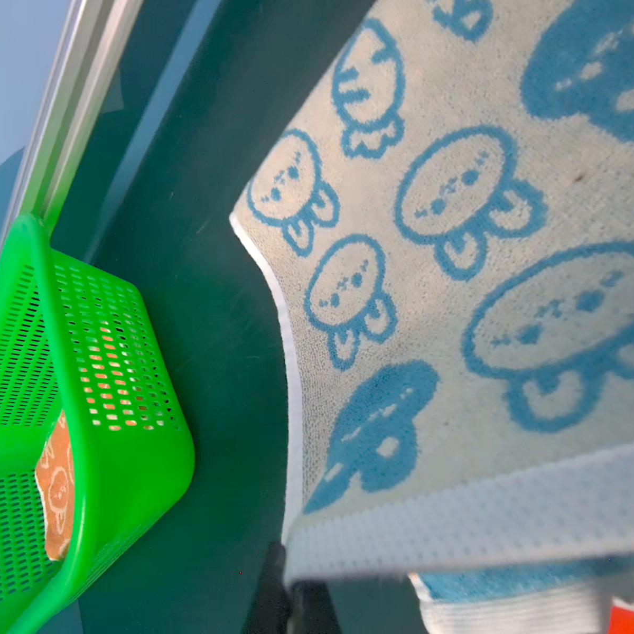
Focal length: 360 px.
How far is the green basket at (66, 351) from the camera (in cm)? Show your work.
Actual size: about 21.1 cm
Edge pixels: (73, 259), (73, 600)
Apparent size = 600 - 259 = 341 px
Distance from the camera = focal length * actual size / apparent size = 360 * 21.1 / 341 = 22.3 cm
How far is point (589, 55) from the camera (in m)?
0.120
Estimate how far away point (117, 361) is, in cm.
25.2
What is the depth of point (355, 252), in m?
0.174
